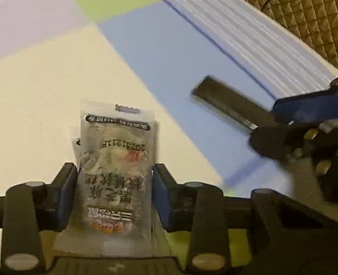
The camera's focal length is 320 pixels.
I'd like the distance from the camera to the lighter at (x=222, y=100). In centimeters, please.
approximately 21.1 centimeters
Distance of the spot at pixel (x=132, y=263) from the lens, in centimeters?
approximately 6.5 centimeters
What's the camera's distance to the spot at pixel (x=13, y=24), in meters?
approximately 0.247 meters
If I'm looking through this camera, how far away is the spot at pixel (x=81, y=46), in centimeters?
approximately 23.8 centimeters
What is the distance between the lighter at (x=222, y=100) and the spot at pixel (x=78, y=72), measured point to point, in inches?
approximately 4.1 inches
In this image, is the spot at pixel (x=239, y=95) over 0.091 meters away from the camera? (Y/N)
Y
